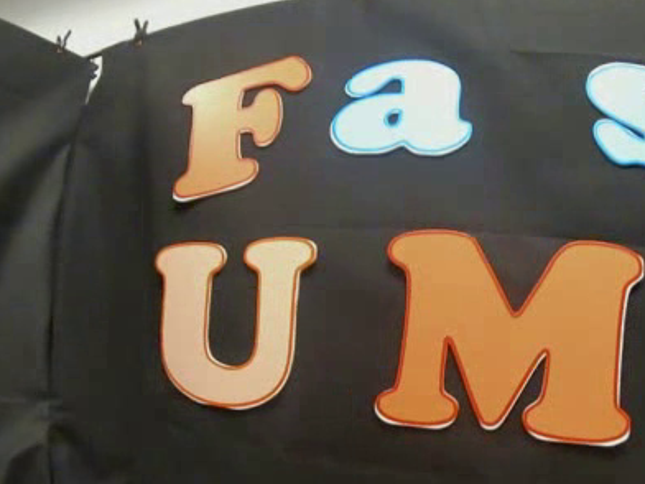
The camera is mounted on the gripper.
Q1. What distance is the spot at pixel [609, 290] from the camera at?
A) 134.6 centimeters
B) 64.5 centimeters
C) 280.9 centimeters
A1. B)

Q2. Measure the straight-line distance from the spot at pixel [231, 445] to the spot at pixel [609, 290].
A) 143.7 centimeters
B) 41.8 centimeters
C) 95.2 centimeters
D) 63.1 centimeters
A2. D)

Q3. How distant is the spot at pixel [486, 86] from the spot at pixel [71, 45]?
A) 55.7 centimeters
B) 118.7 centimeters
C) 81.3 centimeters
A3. B)

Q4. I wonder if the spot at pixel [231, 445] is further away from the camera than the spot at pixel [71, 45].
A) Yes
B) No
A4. B)

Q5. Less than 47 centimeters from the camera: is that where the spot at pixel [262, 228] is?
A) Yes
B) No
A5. B)

